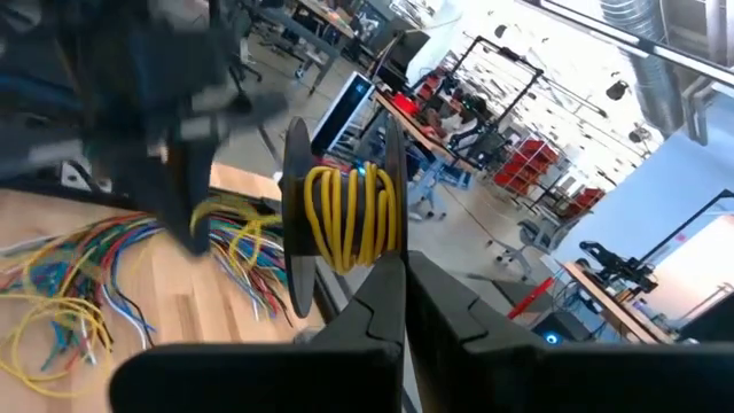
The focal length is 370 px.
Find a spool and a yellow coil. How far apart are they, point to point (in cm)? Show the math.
Spool: pixel (299, 242), depth ≈ 12.4 cm
Yellow coil: pixel (381, 208), depth ≈ 11.8 cm
Difference in the image plane ≈ 2.9 cm
Depth difference = 12.4 - 11.8 = 0.6 cm
Total distance = sqrt(difference in the image plane^2 + depth difference^2) = sqrt(2.9^2 + 0.6^2) = 3.0 cm
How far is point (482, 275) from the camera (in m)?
3.581
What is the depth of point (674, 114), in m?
3.950
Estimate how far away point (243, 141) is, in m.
2.895
